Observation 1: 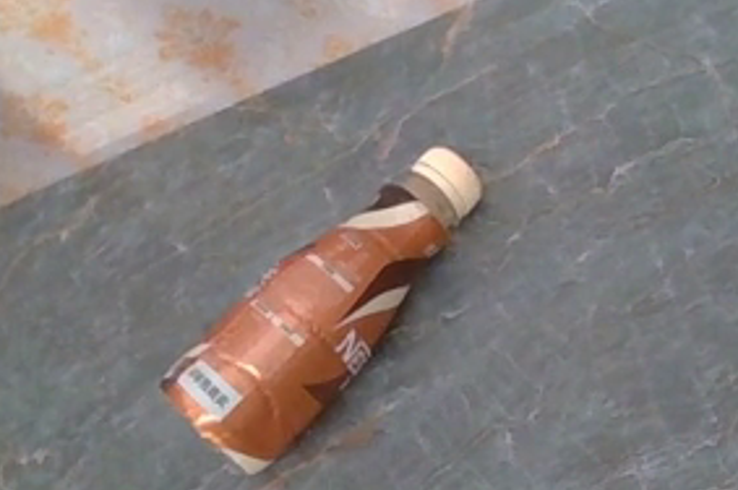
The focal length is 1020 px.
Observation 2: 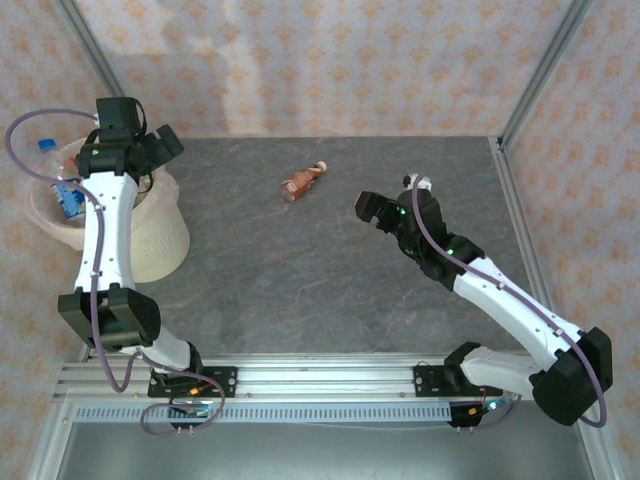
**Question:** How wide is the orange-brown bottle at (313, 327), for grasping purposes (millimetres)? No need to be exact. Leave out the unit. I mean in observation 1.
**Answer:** 50

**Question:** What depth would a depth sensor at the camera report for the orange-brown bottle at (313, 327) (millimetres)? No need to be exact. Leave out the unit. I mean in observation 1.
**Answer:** 418

